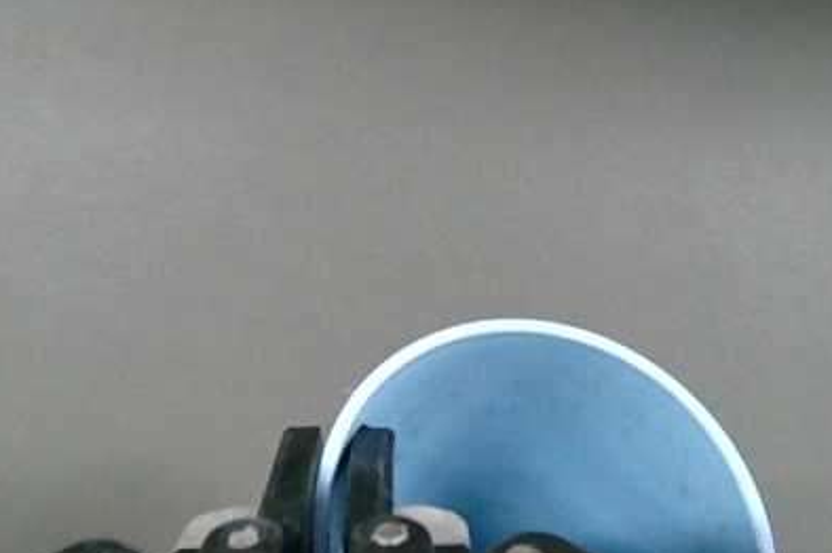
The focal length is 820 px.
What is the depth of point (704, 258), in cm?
42.2
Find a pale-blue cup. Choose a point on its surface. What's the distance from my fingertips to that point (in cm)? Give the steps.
Where the fingertips would meet: pixel (339, 512), depth ≈ 16.4 cm
Pale-blue cup: pixel (533, 425), depth ≈ 18.2 cm
Ahead = object depth − fingertip depth = 18.2 − 16.4 = 1.8 cm
Right of the fingertips ≈ 4.2 cm
Down from the fingertips ≈ -1.3 cm
Total distance = √(ahead² + right² + down²) = √(1.8² + 4.2² + (-1.3)²) = 4.8 cm
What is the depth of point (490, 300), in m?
0.410
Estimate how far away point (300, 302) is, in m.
0.404
